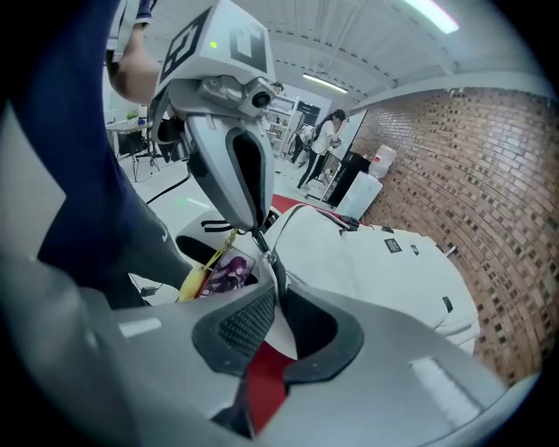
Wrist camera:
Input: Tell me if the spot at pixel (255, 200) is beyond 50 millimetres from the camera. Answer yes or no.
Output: Yes
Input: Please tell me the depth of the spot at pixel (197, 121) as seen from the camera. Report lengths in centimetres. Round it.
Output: 7
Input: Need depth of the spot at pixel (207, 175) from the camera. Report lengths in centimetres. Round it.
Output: 9
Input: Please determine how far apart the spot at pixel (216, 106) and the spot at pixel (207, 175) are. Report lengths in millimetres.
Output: 59
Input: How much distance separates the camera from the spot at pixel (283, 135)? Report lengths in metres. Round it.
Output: 3.69
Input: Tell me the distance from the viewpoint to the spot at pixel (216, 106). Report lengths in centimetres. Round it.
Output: 8
